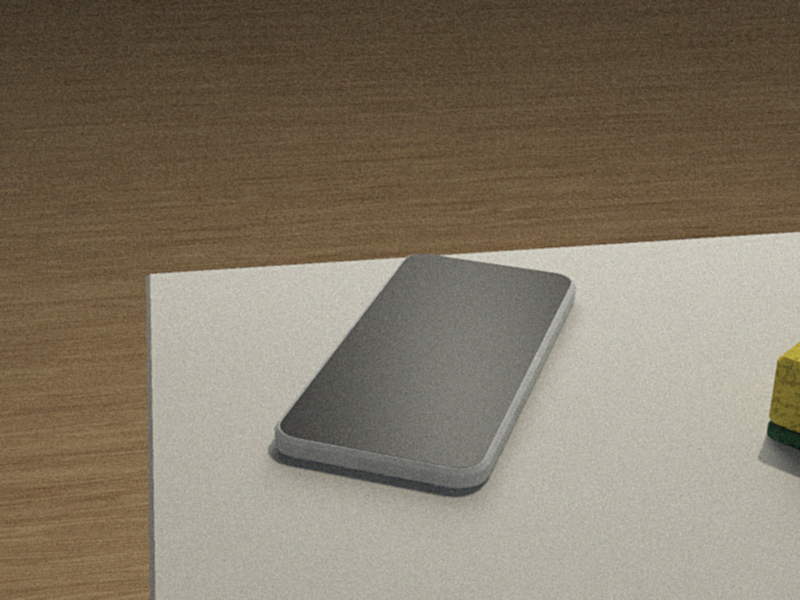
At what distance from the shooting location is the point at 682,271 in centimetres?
61.0

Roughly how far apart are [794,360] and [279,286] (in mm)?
222

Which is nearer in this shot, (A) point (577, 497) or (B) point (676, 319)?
(A) point (577, 497)

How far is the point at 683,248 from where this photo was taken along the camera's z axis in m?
0.63

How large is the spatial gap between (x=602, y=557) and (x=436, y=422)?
81mm

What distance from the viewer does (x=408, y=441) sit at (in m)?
0.47

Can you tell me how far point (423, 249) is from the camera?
208.0 centimetres

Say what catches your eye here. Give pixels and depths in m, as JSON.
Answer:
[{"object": "phone", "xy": [430, 372], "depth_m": 0.513}]

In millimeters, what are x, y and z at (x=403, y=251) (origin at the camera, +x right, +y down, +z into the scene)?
(5, -72, 2073)

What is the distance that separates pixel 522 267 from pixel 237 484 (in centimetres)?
19.8

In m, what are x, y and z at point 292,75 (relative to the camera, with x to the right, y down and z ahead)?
(-0.216, -0.450, 2.811)

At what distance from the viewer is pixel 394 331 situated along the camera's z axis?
1.776 feet

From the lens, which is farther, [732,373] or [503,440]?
[732,373]

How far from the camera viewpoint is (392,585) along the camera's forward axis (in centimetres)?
41.7

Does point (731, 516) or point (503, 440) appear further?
point (503, 440)

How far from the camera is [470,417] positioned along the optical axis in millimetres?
486

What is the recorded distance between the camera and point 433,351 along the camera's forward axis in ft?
1.73

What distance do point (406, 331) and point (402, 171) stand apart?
182.9 centimetres
